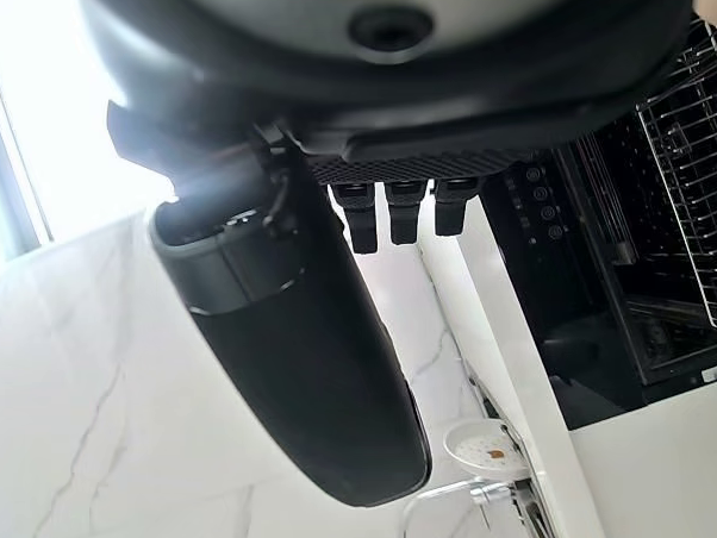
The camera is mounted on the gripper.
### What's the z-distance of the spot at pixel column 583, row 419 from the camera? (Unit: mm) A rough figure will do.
433 mm

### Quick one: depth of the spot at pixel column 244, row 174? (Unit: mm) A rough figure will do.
60 mm

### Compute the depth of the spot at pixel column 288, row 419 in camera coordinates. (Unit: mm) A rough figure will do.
77 mm

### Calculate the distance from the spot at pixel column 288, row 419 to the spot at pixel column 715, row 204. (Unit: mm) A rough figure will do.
552 mm

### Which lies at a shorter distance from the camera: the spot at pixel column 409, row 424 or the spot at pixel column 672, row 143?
the spot at pixel column 409, row 424

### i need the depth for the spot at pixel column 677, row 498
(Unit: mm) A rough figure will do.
422 mm

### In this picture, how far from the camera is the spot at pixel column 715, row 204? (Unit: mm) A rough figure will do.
412 mm

